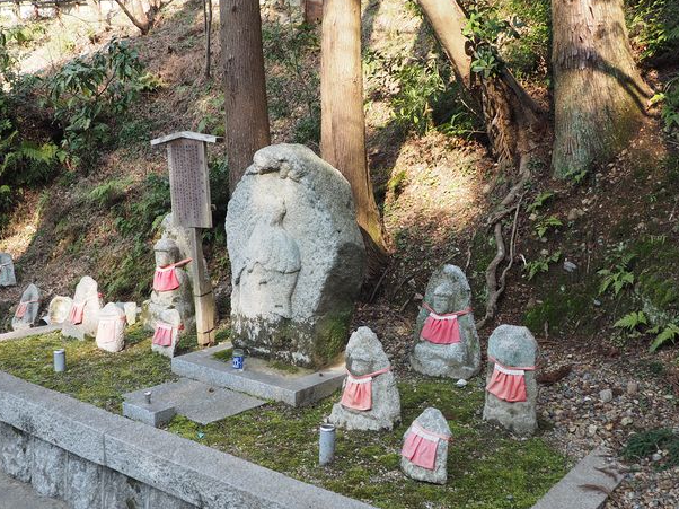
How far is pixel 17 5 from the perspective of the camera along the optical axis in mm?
16858

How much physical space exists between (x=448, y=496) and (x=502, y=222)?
400 cm

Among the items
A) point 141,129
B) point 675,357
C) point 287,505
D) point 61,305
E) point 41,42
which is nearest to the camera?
point 287,505

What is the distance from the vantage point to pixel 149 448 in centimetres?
408

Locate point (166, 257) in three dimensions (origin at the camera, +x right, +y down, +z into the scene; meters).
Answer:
(-1.67, 0.03, 6.48)

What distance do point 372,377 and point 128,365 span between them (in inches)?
103

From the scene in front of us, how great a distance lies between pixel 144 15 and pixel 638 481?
14557 millimetres

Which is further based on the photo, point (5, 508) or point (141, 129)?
point (141, 129)

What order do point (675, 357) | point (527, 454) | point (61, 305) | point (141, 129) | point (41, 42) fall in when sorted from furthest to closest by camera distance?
point (41, 42) → point (141, 129) → point (61, 305) → point (675, 357) → point (527, 454)

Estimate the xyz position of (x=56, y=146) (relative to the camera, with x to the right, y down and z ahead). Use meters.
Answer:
(-5.30, -2.03, 12.67)

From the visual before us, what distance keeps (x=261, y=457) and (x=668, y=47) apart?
629 cm

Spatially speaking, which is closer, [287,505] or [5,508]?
[287,505]

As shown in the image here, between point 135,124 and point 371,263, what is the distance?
7054 millimetres

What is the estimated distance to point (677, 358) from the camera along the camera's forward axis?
16.7 feet

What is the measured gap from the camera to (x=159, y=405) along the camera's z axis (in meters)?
4.70

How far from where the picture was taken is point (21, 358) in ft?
20.1

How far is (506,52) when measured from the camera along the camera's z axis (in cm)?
842

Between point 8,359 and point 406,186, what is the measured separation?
494cm

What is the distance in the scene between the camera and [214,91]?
495 inches

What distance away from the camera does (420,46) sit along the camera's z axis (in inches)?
419

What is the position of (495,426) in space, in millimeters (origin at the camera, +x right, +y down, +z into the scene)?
(1028, 1130, 4434)

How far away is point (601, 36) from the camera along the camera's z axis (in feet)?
22.2

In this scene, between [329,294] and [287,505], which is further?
[329,294]
